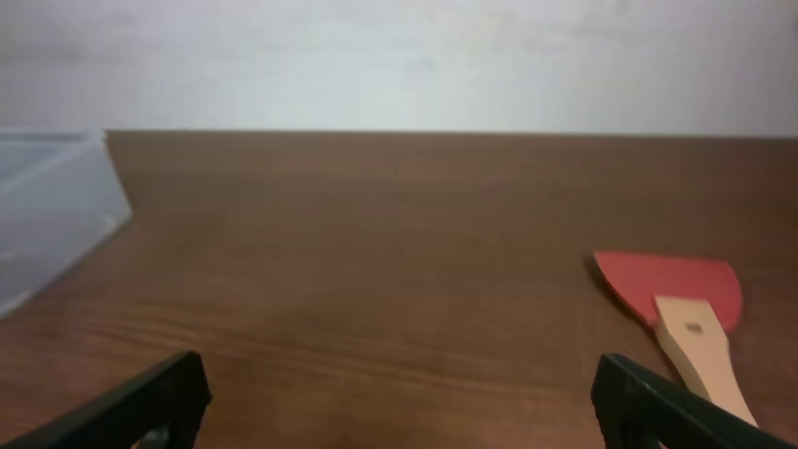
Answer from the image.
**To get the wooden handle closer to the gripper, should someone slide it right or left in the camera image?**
Left

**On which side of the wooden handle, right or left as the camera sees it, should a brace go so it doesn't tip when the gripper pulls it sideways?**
Left

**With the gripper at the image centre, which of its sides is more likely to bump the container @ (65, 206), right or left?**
Left

